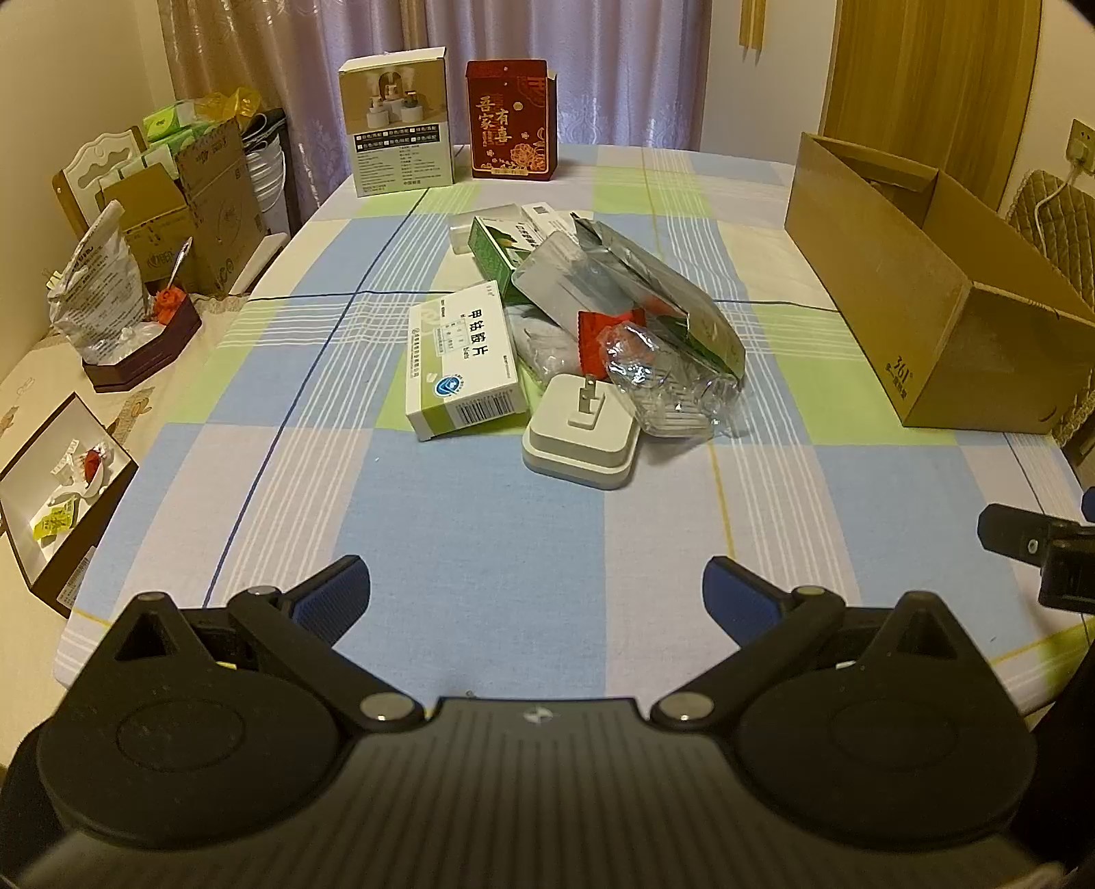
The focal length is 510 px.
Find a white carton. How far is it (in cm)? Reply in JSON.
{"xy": [462, 368], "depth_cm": 31.3}
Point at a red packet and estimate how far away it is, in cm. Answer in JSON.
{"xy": [511, 94], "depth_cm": 52.2}
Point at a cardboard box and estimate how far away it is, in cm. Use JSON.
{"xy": [967, 325], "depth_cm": 24.1}
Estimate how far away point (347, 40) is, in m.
1.126
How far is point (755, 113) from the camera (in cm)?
91.5
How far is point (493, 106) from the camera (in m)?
0.538
